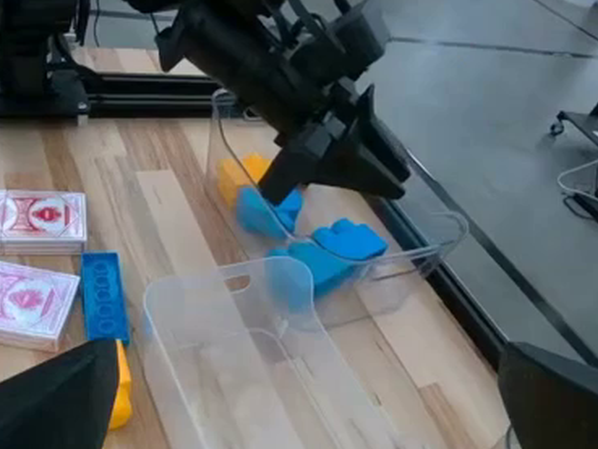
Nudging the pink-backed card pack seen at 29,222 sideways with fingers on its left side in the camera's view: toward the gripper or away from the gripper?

Toward the gripper

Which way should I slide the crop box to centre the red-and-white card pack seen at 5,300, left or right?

Left

